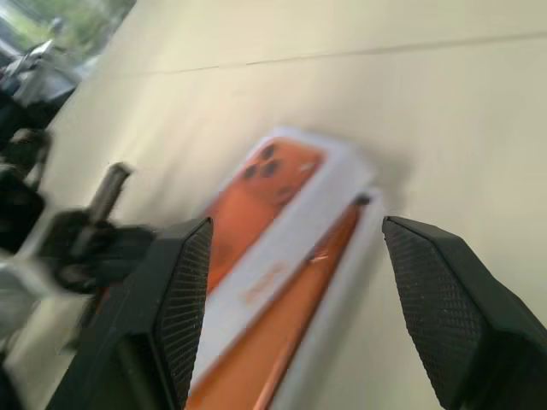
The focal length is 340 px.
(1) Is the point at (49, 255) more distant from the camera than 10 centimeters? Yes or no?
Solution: yes
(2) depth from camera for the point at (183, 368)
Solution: 7.0 centimeters
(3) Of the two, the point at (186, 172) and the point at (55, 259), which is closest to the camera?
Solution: the point at (55, 259)
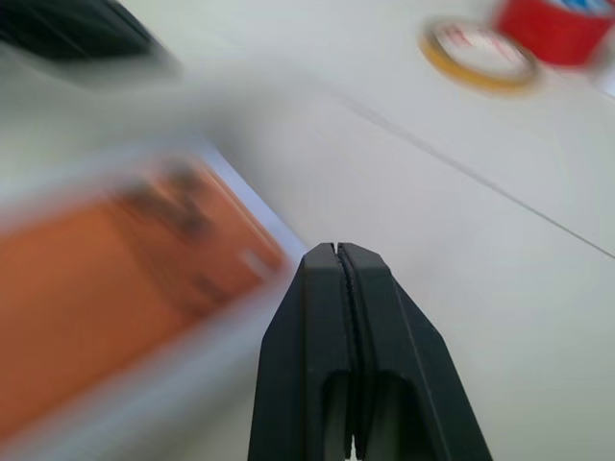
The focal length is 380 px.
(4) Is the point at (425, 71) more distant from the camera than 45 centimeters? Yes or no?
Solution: no
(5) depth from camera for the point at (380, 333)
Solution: 6.3 centimeters
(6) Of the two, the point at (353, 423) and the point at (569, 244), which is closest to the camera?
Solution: the point at (353, 423)
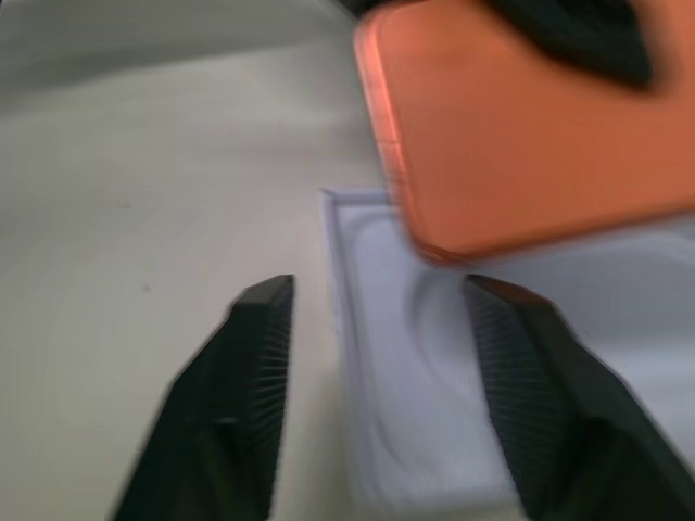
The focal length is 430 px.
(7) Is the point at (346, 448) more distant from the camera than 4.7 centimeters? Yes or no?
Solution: yes
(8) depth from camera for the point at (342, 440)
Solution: 11.8 centimeters
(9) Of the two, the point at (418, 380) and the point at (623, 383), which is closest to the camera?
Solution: the point at (623, 383)
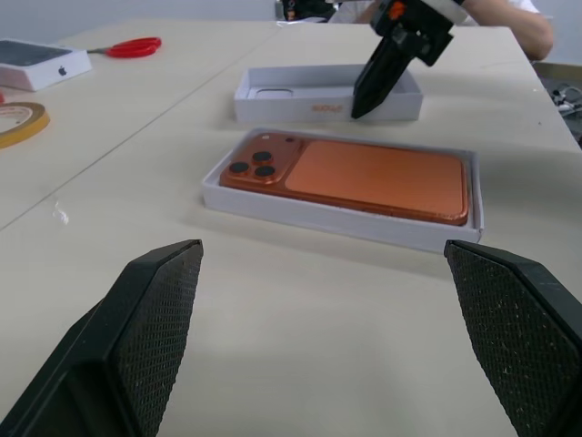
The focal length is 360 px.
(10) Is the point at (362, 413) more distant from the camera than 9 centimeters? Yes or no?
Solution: yes
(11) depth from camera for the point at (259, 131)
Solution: 29.8 centimeters
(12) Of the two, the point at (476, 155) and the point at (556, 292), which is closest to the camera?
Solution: the point at (556, 292)
